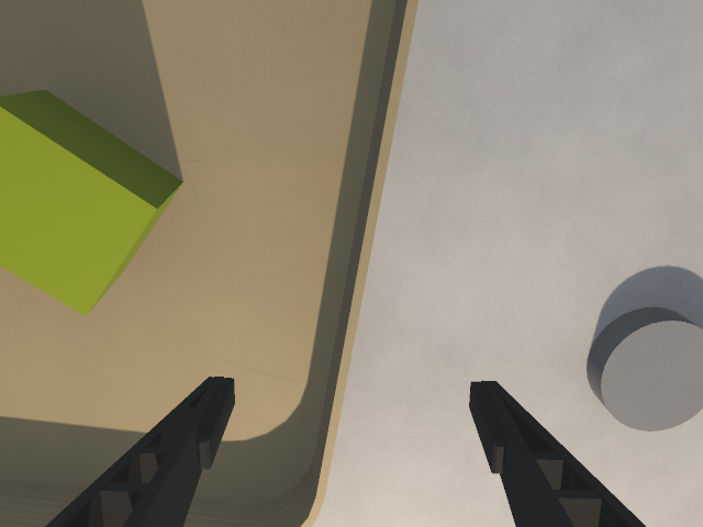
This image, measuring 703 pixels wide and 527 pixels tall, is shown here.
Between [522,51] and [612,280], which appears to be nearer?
[522,51]

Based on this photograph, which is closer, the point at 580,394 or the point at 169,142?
the point at 169,142

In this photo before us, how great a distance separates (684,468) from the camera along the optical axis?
9.97 inches

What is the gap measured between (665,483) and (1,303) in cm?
24.8

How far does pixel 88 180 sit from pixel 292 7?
0.077m

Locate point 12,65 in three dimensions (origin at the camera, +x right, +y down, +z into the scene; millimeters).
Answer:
(-98, -58, 192)

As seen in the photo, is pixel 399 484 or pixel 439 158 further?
pixel 399 484

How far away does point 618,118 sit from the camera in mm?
210

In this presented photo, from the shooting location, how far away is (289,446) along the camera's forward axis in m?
0.236

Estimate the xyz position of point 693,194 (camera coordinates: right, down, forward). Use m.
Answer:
(0.114, -0.023, 0.220)

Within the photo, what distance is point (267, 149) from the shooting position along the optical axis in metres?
0.204

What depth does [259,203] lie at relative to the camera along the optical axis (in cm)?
20.9

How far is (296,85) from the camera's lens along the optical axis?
0.198 m

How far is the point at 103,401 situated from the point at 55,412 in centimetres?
1.7

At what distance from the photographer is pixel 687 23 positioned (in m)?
0.203

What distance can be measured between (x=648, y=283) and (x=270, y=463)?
0.147 m

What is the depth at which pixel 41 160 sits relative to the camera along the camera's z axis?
0.538ft
